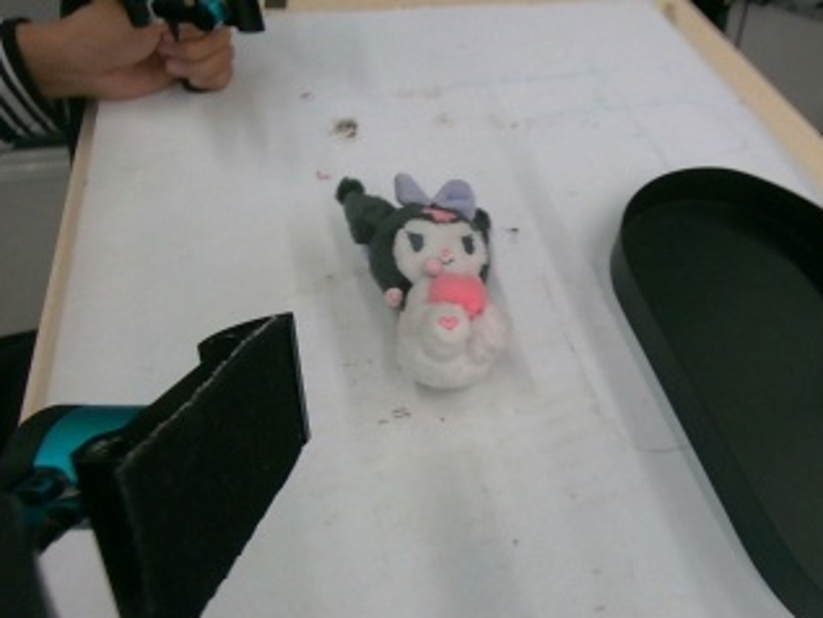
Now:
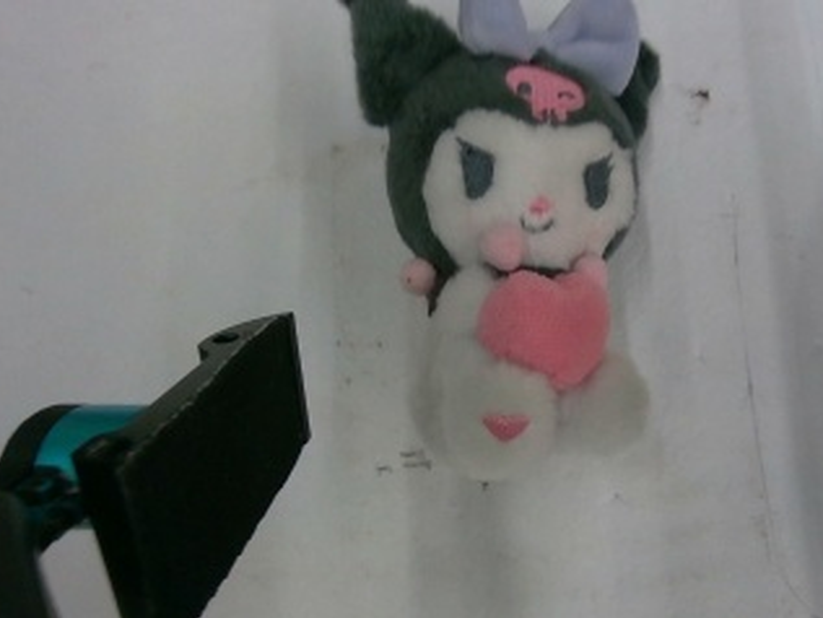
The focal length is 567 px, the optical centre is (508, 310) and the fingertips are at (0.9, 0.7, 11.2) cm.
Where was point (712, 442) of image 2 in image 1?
[560, 376]
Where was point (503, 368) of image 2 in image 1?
[443, 303]
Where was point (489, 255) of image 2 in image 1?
[427, 270]
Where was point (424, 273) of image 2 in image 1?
[397, 292]
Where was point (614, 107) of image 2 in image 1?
[469, 218]
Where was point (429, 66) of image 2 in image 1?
[385, 215]
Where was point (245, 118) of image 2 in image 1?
[275, 269]
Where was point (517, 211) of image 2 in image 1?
[437, 255]
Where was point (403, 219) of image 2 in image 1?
[383, 272]
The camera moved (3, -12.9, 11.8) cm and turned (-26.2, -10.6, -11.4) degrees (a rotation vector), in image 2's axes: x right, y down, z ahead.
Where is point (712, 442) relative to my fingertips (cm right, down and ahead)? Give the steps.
Same point in image 1: (560, 376)
Lens distortion: small
Without the rotation = (560, 376) rotated by (26.2, 10.6, 11.4) degrees = (688, 129)
Shift in y = 129 - 442 = -313 px
Pixels from centre = 129 - 310 = -181 px
Depth = (focal length * move down - pixels from centre * move ahead) / shift = (567 * (-12.9) - (-181) * 11.8) / (-313) = (-7314.3 - (-2135.8)) / (-313) = -5178.5 / (-313) = 16.5 cm
Right of the camera = (x - centre x) * depth / focal length = (712 - 508) * 16.5 / 567 = 5.9 cm
Down from the camera = (y - centre y) * depth / focal length = (442 - 310) * 16.5 / 567 = 3.8 cm
Offset = (right, down, depth) - fingertips = (5.9, 3.8, 16.5) - (0.9, 0.7, 11.2) = (5.0, 3.1, 5.3) cm
Between the fingers? no
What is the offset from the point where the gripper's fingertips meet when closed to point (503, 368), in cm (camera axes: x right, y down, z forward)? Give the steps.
Same point in image 1: (443, 303)
Lens distortion: small
Without the rotation = (443, 303) rotated by (26.2, 10.6, 11.4) degrees = (579, 20)
Shift in y = 20 - 368 = -348 px
Pixels from centre = 20 - 310 = -290 px
Depth = (focal length * move down - pixels from centre * move ahead) / shift = (567 * (-12.9) - (-290) * 11.8) / (-348) = (-7314.3 - (-3422)) / (-348) = -3892.3 / (-348) = 11.2 cm
Right of the camera = (x - centre x) * depth / focal length = (503 - 508) * 11.2 / 567 = -0.1 cm
Down from the camera = (y - centre y) * depth / focal length = (368 - 310) * 11.2 / 567 = 1.1 cm
Offset = (right, down, depth) - fingertips = (-0.1, 1.1, 11.2) - (0.9, 0.7, 11.2) = (-1.0, 0.4, 0.0) cm
Between the fingers? yes
